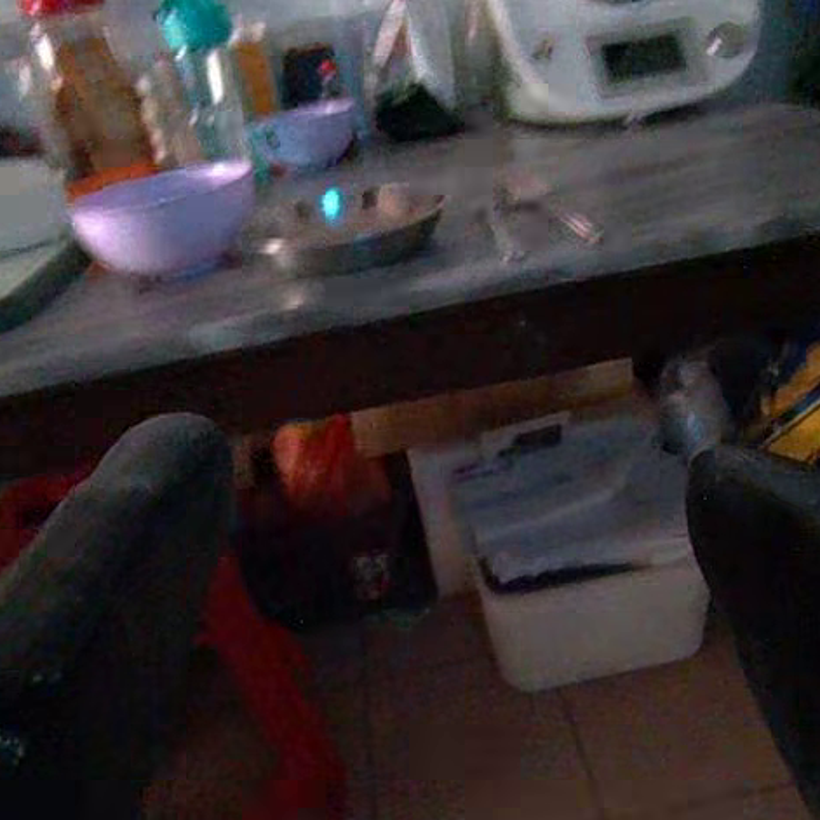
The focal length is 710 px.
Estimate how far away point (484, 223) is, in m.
0.524
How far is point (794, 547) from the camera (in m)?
0.078
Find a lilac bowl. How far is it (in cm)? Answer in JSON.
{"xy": [171, 221], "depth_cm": 49.3}
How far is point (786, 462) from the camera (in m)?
0.093
